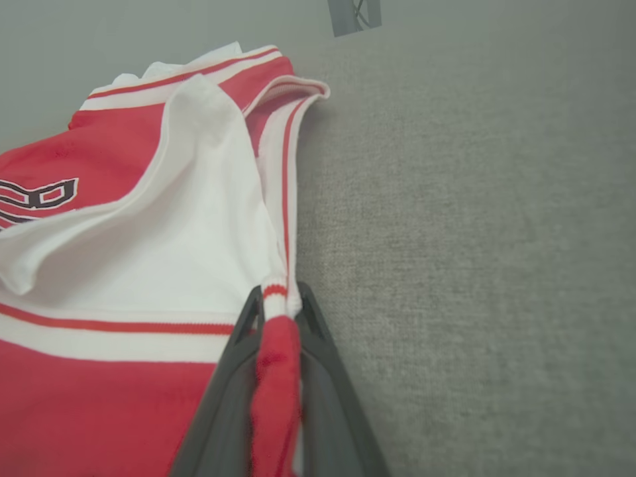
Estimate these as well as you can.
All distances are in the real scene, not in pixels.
<question>Calculate the distance from pixel x=611, y=44 to pixel x=595, y=241. Round it.</question>
<answer>5 inches</answer>
<question>How far off is pixel x=569, y=446 from whoever took this picture? Round it.</question>
<answer>3 inches</answer>
<question>Give me the range from the camera to pixel x=184, y=377. Round it.</question>
<answer>3 inches</answer>
<question>Which object lies further away from the lens, pixel x=354, y=154 or pixel x=445, y=75?</question>
<answer>Pixel x=445, y=75</answer>
